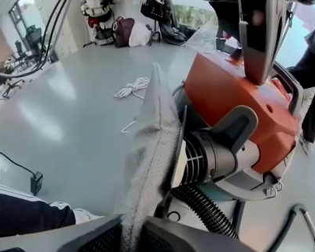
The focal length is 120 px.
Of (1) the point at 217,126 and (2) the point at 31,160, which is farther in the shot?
(2) the point at 31,160

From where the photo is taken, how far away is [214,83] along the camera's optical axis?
0.169m

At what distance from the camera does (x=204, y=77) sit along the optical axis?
0.178 metres

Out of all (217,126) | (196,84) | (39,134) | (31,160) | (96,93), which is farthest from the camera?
(96,93)

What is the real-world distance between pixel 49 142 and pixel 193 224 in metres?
0.835

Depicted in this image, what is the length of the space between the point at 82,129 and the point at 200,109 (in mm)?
614

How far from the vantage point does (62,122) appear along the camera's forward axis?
0.595m

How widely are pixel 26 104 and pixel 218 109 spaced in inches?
56.97

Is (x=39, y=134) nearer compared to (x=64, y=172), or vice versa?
(x=64, y=172)

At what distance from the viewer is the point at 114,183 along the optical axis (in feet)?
1.354

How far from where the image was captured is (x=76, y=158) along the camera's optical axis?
0.457 m

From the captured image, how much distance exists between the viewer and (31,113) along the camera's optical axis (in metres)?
0.643

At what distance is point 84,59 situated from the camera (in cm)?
131.4

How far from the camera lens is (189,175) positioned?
0.502ft

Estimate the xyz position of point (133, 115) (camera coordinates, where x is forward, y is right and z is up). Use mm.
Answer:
(672, -134, 62)

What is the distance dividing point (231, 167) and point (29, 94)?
5.418 feet

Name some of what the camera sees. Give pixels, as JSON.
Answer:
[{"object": "red vacuum cleaner", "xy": [239, 107]}]

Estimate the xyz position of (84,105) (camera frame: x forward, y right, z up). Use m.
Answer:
(0.706, -0.476, 0.161)
